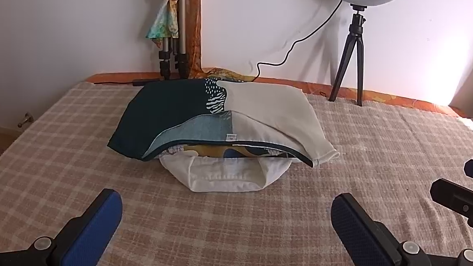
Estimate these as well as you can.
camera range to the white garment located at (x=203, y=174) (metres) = 0.332
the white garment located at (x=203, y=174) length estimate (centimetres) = 15.4
